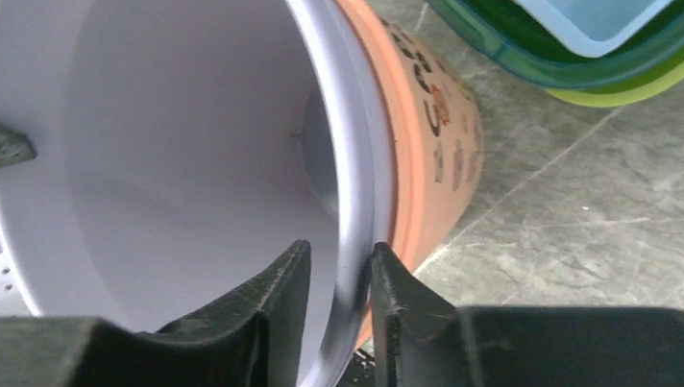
Tell me the distance from the viewpoint to point <26, 80>. [inches] Number only. 9.2
I want to know how far point <675, 230> is from the camera. [inches] Number only. 12.8
is point <161, 273> nearer to camera compared to point <58, 18>
(Y/N) N.
Next: point <425, 350> or point <79, 70>, which is closer to the camera? point <425, 350>
